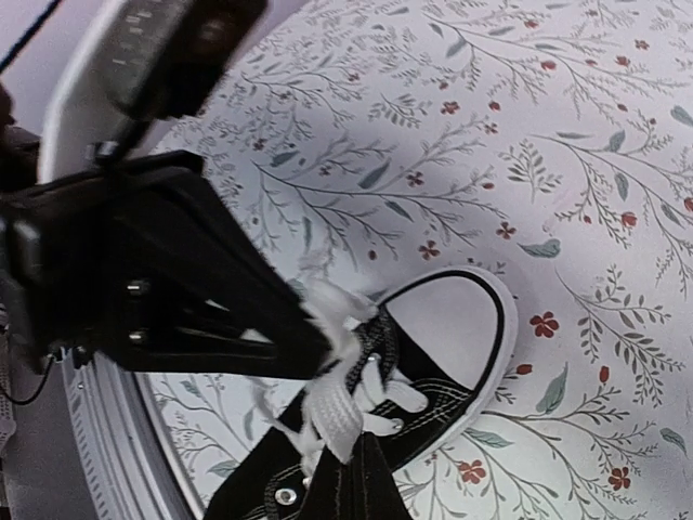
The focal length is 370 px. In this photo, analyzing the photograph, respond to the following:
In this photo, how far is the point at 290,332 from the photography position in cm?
10.7

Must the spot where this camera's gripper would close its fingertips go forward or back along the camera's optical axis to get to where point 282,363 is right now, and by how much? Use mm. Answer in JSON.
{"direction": "forward", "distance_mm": 18}

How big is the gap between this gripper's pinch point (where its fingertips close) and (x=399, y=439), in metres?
0.095

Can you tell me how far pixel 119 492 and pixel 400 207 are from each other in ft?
1.277

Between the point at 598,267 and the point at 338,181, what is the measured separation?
0.214 meters

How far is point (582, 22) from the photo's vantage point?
0.270m

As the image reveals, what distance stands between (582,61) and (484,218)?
7.49 inches

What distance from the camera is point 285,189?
1.102ft

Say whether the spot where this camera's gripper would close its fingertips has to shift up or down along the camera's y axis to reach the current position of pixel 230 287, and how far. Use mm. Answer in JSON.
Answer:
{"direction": "up", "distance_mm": 44}

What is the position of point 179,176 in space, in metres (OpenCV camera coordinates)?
(-0.060, -0.029, 0.119)

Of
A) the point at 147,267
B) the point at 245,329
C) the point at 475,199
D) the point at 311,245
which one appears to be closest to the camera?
the point at 147,267

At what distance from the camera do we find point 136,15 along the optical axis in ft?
0.232

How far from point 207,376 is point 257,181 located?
0.194 meters

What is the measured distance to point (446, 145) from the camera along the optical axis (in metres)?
0.278

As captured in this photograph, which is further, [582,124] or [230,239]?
[582,124]

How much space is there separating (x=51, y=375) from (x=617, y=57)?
2.617 feet

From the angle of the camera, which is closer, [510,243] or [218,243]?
[218,243]

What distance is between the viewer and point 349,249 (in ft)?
0.912

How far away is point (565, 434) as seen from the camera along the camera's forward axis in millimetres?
165

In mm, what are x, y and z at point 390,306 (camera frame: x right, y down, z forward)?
(24, 27, 208)

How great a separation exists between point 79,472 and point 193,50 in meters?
0.478

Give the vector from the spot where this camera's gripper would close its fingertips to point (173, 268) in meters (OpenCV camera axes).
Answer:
(-0.051, -0.049, 0.005)

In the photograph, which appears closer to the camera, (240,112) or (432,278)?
(432,278)

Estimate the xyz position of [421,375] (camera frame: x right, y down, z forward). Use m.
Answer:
(0.036, 0.058, 0.174)

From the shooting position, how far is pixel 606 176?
210mm

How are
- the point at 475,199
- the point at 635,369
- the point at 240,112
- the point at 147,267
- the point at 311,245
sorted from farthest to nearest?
1. the point at 240,112
2. the point at 311,245
3. the point at 475,199
4. the point at 635,369
5. the point at 147,267

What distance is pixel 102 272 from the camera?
97mm
